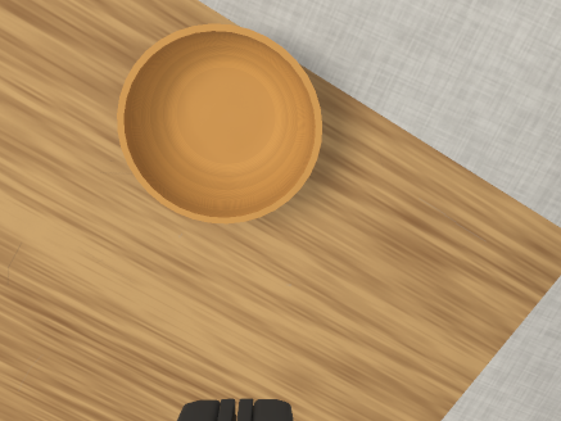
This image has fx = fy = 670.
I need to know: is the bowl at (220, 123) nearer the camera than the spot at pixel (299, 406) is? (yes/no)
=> Yes.
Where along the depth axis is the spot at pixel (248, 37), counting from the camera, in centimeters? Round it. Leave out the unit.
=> 28
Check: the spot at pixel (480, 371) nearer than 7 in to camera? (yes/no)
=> No.
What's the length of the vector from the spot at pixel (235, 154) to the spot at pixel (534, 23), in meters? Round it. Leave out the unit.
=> 0.15
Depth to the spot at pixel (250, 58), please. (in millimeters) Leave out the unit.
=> 301
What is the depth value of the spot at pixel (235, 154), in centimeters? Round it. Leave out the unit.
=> 32
